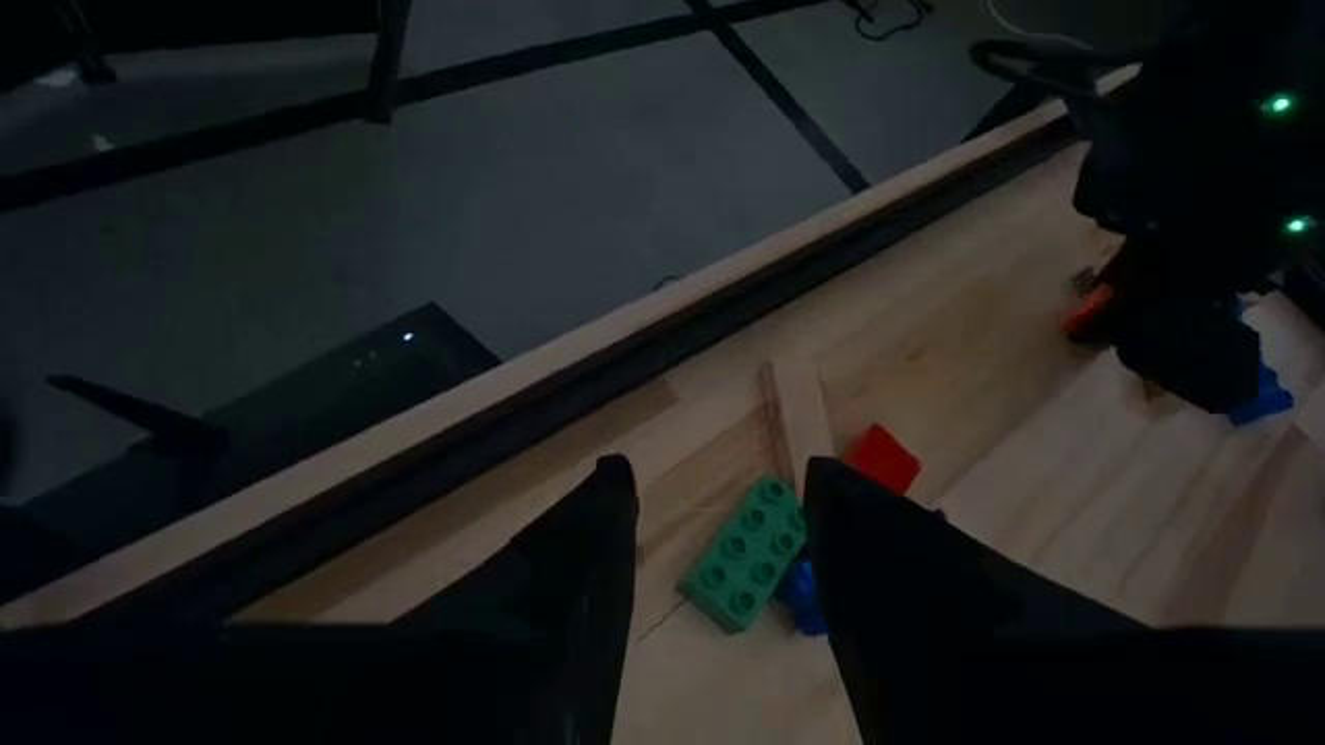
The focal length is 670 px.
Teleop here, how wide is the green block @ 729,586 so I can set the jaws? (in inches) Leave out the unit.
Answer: 1.2
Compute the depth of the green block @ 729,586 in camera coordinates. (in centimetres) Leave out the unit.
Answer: 27.5
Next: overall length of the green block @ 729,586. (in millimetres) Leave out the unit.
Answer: 64
